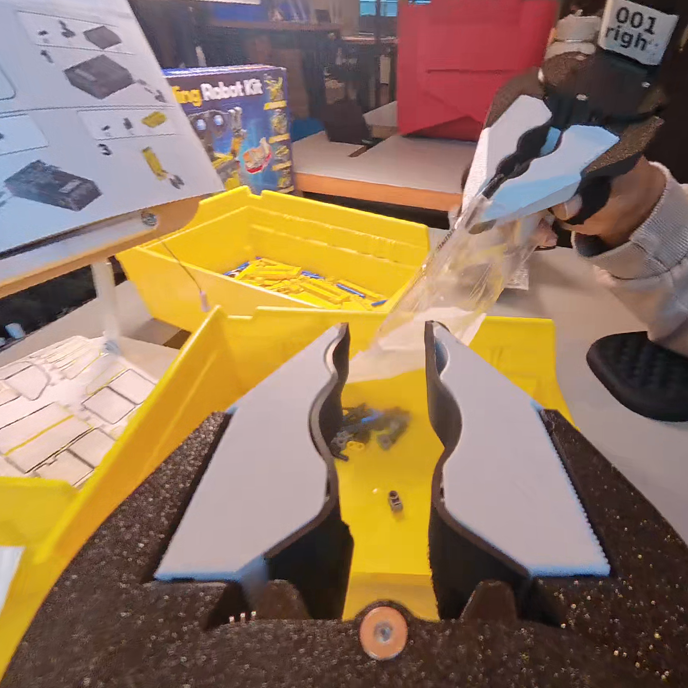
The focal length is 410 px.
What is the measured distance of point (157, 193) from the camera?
331 millimetres

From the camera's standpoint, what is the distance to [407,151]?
95.7 centimetres

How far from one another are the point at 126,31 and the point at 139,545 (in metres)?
0.402

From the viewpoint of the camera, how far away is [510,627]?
0.157 ft

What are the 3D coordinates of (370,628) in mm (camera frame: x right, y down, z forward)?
(4, 37, 50)

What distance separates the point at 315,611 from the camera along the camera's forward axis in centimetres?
23.5

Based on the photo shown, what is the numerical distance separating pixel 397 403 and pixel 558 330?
0.250m

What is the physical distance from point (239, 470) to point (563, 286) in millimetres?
601

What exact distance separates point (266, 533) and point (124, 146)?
332mm

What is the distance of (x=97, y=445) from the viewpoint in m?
0.365

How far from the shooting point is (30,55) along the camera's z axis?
29.4cm

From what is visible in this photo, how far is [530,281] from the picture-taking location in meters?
0.581

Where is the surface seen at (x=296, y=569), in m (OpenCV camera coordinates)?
(-0.007, 0.037, 0.067)

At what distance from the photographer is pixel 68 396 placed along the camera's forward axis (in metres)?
0.402

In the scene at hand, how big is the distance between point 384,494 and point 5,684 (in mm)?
278

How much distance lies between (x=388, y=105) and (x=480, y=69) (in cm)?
60.3

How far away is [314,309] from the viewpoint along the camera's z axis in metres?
0.347

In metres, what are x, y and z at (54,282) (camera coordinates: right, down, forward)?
(-1.281, -0.260, 2.094)
